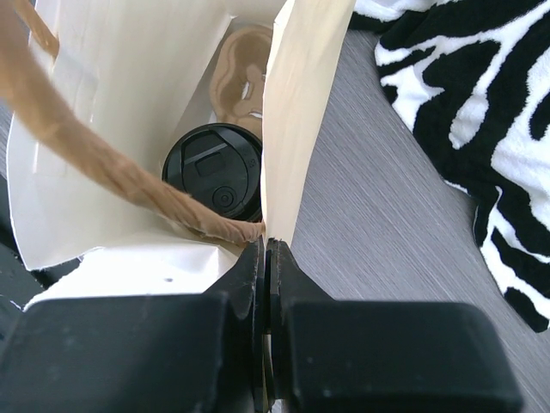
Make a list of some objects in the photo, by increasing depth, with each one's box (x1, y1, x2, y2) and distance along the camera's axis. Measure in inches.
1. black and white towel: [351, 0, 550, 332], 12.3 in
2. brown cardboard cup holder: [210, 26, 272, 139], 13.1 in

